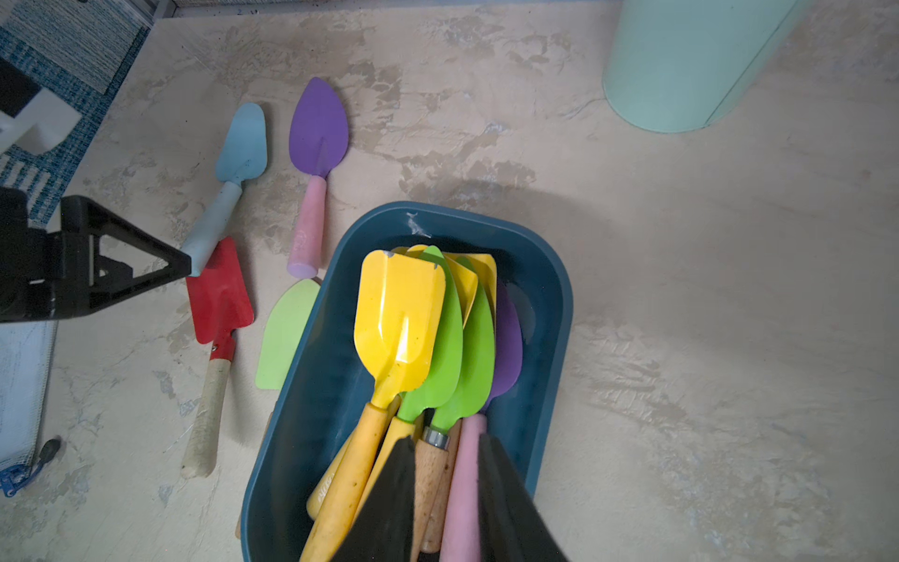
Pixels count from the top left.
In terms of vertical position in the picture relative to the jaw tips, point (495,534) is further down.
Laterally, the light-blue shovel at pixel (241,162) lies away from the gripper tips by 9.2 in to the left.
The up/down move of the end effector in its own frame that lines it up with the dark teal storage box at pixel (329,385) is 3.6 in down.
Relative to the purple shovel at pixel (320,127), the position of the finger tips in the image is lower.
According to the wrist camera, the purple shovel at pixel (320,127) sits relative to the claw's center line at 2.8 in up.
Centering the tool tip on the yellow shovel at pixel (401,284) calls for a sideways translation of 1.2 in to the left.
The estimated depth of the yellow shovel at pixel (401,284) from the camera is 8.6 in.
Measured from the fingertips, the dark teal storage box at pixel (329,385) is 7.0 in away.
